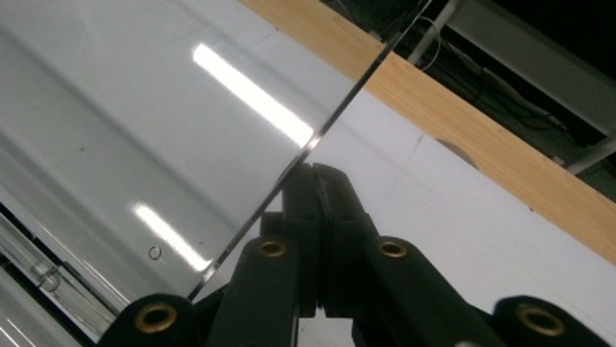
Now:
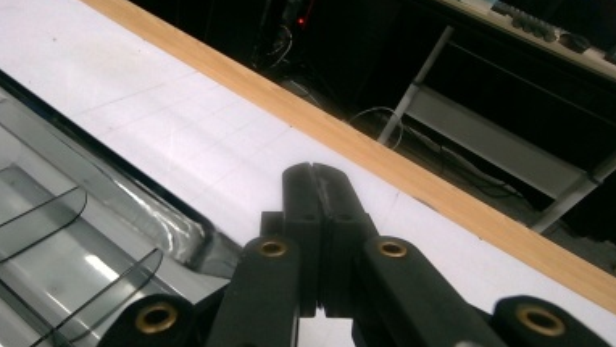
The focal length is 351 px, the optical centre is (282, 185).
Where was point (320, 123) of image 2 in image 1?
[326, 28]
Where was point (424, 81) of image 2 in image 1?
out of view
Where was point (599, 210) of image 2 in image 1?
out of view
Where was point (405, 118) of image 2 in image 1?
[445, 31]
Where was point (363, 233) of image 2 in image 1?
on the gripper
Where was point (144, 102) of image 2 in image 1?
out of view
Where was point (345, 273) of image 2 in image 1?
on the gripper
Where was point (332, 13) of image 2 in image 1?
out of view
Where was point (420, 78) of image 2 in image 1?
out of view
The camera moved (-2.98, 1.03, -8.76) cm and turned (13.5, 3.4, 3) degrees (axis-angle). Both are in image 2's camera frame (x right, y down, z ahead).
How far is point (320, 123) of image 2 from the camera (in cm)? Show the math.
Match in image 1: (326, 28)
Lens distortion: small
Without the rotation = (326, 28) rotated by (-13.5, -3.4, -3) degrees = (297, 118)
Disparity in x = 297 - 320 = -23 px
Pixels from centre = 297 - 282 = 15 px
Depth = (focal length * move right - pixels from centre * move ahead) / disparity = (351 * (-2.98) - 15 * (-8.76)) / (-23) = (-1045.98 - (-131.4)) / (-23) = -914.58 / (-23) = 39.8 cm
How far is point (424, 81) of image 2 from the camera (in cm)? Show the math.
Match in image 1: out of view, so can't triangulate
Depth ~ 144.2 cm
